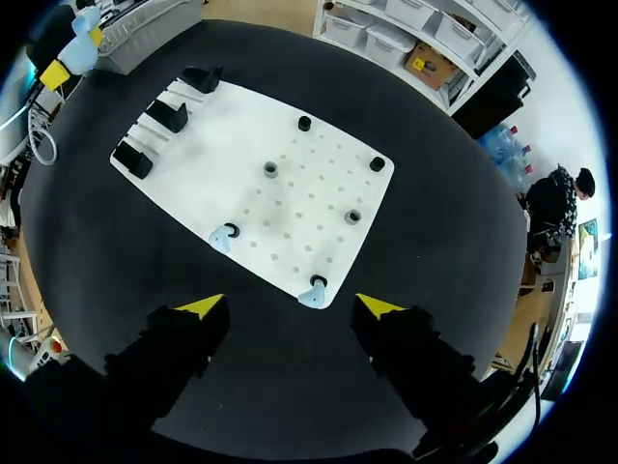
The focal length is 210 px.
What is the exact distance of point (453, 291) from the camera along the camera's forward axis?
178 mm

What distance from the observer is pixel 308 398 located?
0.488ft

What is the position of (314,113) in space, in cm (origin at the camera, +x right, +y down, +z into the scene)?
(1.9, -12.3, 20.0)

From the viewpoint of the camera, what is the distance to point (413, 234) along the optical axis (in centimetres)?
18.5

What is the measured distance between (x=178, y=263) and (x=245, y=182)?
0.318 ft

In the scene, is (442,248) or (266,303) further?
(442,248)

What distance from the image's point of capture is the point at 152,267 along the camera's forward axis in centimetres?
15.9

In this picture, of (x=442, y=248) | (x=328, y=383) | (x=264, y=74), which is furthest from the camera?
(x=264, y=74)

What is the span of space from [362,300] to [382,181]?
0.418 ft

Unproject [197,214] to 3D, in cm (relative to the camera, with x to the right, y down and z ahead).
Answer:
(-8.7, -1.0, 16.5)

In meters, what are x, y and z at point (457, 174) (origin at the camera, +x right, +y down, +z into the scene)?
(0.215, -0.069, 0.206)

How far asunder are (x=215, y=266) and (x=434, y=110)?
0.355 metres

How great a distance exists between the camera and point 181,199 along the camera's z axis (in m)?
0.165

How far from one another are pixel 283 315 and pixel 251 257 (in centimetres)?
5.7

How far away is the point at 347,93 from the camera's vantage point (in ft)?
0.690

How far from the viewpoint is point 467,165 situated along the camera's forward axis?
0.695 feet

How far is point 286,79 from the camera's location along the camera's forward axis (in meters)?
0.207

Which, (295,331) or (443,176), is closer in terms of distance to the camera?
(295,331)

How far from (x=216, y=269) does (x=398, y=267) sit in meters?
0.168

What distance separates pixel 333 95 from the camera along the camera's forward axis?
20.8 cm

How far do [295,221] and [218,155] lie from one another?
0.097 m

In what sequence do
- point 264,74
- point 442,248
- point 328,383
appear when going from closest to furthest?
point 328,383 → point 442,248 → point 264,74

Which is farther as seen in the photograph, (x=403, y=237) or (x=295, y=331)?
(x=403, y=237)
